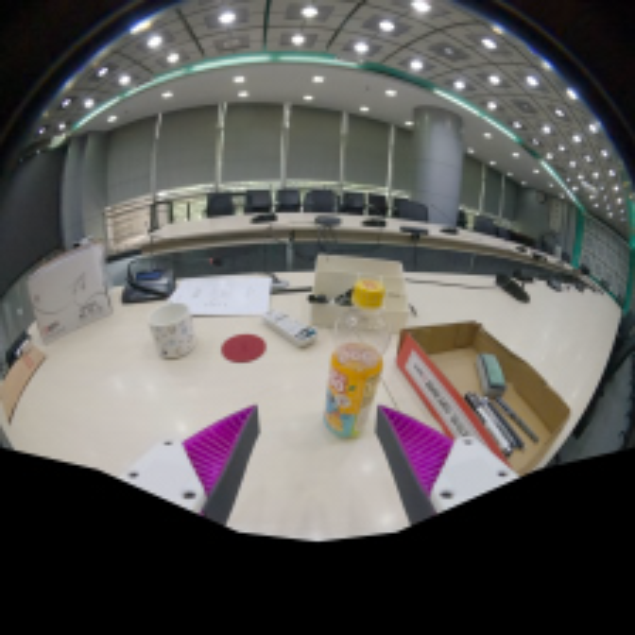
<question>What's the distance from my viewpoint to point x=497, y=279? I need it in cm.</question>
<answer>I'd say 92.4 centimetres.</answer>
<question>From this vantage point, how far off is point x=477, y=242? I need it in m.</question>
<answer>Depth: 2.101 metres.</answer>
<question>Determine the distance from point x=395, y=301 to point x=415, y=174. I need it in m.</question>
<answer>Approximately 4.462 metres.</answer>
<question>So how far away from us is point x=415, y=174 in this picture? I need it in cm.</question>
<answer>It's roughly 379.0 centimetres from the lens.</answer>
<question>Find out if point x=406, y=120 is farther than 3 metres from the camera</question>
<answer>yes</answer>
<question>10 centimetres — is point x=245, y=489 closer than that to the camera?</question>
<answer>no</answer>
